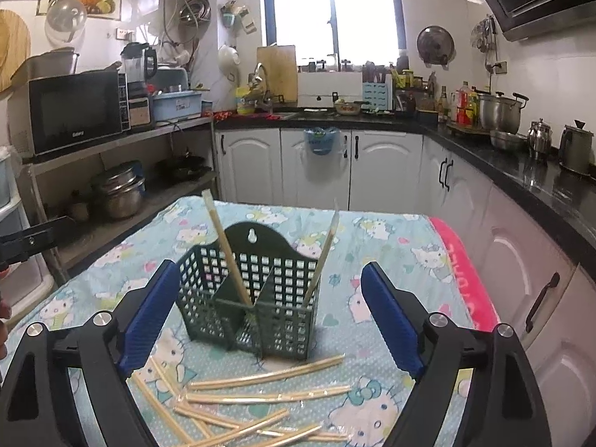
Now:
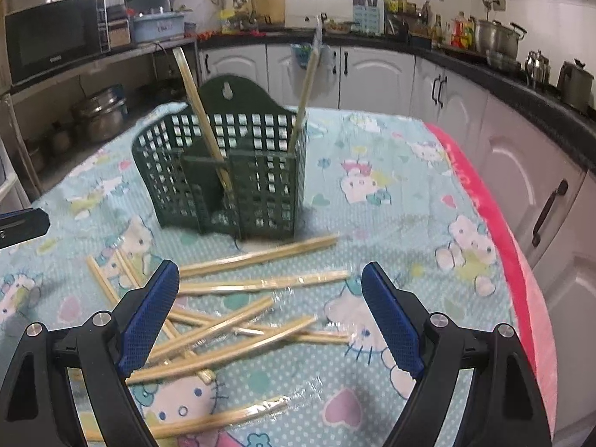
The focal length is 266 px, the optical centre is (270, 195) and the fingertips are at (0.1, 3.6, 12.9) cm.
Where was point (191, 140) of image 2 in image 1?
[220, 279]
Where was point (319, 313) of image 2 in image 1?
[324, 419]
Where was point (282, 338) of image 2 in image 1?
[295, 439]
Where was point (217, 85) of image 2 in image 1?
[243, 229]
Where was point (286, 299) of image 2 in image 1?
[299, 409]
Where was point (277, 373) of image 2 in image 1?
out of view
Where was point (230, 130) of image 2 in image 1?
[254, 267]
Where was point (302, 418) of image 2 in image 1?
out of view
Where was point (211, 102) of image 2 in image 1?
[237, 243]
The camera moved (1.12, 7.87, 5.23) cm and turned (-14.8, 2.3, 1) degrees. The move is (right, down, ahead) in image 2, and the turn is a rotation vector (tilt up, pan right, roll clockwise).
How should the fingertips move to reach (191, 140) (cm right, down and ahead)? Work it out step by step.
Match in image 1: (220, 279)
Lens distortion: too large to triangulate
Depth ≈ 30.9 cm
Right of the camera ≈ -9.6 cm
Down from the camera ≈ -6.8 cm
Offset = (right, down, depth) − fingertips = (-9.6, -6.8, 30.9) − (0.1, 3.6, 12.9) = (-9.7, -10.4, 18.0) cm
Is that point where the fingertips would close? no
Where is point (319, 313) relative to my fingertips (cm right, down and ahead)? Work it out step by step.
Match in image 1: (324, 419)
Lens distortion: too large to triangulate
Depth ≈ 20.6 cm
Right of the camera ≈ 4.1 cm
Down from the camera ≈ 9.9 cm
Offset = (right, down, depth) − fingertips = (4.1, 9.9, 20.6) − (0.1, 3.6, 12.9) = (4.0, 6.3, 7.7) cm
Is that point where the fingertips would close? no
